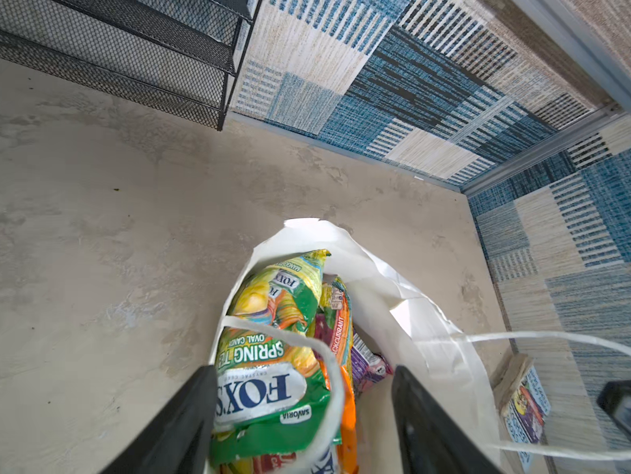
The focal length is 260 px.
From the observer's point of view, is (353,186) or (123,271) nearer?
(123,271)

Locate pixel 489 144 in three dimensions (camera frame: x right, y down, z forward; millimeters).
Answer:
(459, -230, 718)

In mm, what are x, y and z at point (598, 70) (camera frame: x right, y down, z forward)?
(483, -265, 469)

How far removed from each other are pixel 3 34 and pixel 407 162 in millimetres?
831

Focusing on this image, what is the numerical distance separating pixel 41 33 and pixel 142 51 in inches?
5.59

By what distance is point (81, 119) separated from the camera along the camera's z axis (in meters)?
0.376

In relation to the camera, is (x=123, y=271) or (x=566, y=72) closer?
(x=123, y=271)

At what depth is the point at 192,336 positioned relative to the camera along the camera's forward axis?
35.8 centimetres

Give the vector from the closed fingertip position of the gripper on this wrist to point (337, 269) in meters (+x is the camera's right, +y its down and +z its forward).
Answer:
(0.026, -0.020, 0.160)

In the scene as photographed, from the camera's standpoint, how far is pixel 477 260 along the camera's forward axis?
0.771 meters

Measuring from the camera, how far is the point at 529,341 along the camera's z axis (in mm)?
723

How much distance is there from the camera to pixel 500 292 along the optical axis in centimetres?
79.3

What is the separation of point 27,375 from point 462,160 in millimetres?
945

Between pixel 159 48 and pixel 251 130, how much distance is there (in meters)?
0.188

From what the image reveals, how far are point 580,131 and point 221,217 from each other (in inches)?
33.60

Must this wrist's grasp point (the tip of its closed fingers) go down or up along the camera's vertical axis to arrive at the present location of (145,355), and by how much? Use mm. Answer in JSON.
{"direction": "down", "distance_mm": 91}

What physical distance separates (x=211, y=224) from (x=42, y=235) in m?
0.204

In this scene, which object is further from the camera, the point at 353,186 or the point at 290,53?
the point at 353,186

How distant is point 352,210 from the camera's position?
59.1 cm

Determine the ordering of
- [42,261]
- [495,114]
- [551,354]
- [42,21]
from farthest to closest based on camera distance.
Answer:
[551,354] > [495,114] > [42,21] > [42,261]

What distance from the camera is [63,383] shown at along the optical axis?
282 millimetres

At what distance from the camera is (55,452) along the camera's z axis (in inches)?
10.38

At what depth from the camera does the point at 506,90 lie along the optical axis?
0.568m

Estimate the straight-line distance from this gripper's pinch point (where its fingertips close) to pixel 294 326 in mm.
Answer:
88

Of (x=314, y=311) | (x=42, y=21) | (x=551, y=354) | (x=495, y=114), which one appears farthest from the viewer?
(x=551, y=354)

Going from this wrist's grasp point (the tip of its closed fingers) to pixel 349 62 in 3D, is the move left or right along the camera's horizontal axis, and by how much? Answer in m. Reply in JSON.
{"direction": "right", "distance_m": 0.066}

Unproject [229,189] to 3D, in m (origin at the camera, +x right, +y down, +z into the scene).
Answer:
(-0.153, -0.080, 0.459)
